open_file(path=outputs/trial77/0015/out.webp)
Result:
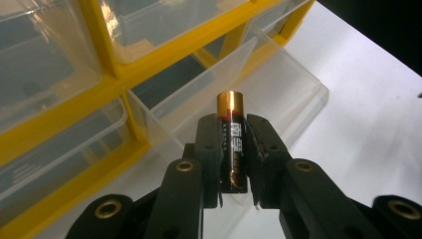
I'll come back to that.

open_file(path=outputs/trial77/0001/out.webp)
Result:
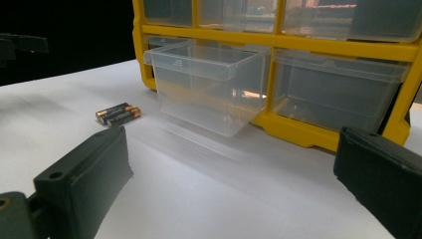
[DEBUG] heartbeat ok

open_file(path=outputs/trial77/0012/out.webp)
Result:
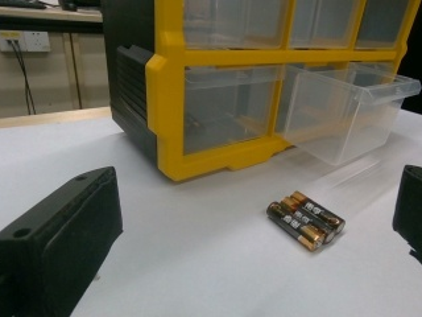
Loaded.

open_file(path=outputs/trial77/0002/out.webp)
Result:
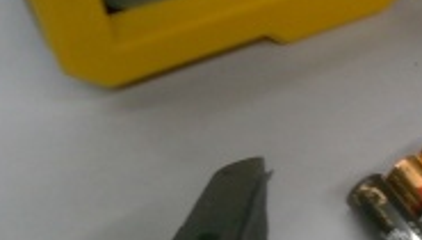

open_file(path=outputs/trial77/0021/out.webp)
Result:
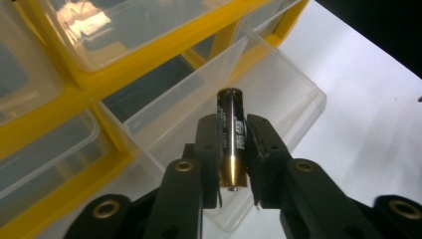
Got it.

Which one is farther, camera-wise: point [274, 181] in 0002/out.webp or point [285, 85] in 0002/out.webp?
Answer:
point [285, 85] in 0002/out.webp
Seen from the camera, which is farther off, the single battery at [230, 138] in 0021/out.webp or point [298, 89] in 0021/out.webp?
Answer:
point [298, 89] in 0021/out.webp
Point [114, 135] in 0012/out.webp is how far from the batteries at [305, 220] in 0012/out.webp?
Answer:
approx. 9.9 inches
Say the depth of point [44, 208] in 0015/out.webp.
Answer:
approx. 6.5 inches
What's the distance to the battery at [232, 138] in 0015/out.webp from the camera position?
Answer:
approx. 3.4 inches
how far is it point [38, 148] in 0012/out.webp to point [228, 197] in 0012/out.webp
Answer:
approx. 8.5 inches
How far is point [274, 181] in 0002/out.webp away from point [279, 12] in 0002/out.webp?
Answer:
approx. 2.5 inches
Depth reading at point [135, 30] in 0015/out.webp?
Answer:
approx. 4.6 inches
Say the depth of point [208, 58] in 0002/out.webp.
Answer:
approx. 7.6 inches
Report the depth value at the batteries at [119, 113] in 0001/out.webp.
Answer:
approx. 12.2 inches
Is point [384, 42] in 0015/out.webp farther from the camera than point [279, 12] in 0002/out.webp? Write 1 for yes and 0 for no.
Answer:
1
